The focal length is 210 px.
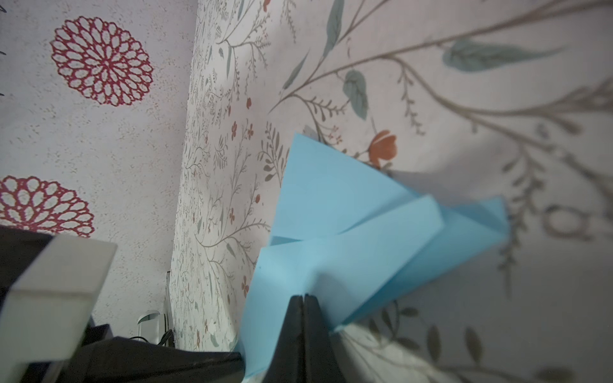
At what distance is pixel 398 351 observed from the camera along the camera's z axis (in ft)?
0.22

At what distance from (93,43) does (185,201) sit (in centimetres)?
39.1

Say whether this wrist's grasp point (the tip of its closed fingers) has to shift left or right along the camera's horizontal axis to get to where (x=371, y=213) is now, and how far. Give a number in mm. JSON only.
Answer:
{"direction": "right", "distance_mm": 24}

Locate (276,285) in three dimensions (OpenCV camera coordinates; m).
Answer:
(-0.016, 0.053, 0.121)

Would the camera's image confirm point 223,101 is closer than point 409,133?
No

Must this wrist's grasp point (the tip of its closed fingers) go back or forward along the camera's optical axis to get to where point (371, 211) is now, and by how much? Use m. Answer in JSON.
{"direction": "back", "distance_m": 0.018}

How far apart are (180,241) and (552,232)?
0.52 metres

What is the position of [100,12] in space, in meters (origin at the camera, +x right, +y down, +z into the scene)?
(-0.446, -0.352, 0.466)

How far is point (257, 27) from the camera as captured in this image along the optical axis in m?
0.18

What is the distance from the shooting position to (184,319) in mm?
355

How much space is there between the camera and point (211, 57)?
1.077ft

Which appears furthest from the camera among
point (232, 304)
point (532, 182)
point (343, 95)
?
point (232, 304)

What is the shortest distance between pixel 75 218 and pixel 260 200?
60.9 centimetres

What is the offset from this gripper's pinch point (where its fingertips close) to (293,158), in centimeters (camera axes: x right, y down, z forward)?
(-0.5, -6.5, 2.3)

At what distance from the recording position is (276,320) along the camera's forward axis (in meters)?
0.12

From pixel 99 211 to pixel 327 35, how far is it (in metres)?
0.67

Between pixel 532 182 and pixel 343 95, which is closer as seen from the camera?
pixel 532 182

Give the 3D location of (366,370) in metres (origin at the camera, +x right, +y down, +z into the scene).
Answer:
(0.021, 0.060, 0.074)

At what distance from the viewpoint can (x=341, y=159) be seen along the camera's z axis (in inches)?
3.54

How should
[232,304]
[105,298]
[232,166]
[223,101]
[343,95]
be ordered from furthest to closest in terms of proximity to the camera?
[105,298] > [223,101] > [232,166] > [232,304] > [343,95]

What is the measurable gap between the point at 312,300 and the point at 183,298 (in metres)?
0.39

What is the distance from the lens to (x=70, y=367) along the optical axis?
0.11 m

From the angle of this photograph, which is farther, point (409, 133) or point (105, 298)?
point (105, 298)

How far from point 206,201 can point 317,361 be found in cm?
26.4

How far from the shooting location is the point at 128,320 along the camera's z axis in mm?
587

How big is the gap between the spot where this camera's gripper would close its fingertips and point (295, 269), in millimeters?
19

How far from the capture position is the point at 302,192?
0.11 metres
